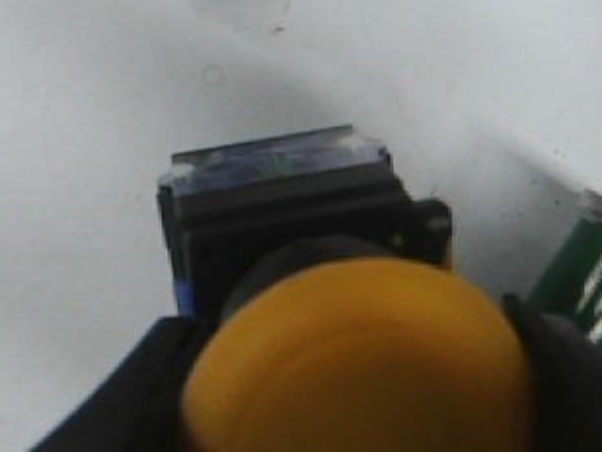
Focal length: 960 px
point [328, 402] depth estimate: 3.9 inches
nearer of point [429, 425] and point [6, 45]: point [429, 425]
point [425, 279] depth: 4.1 inches
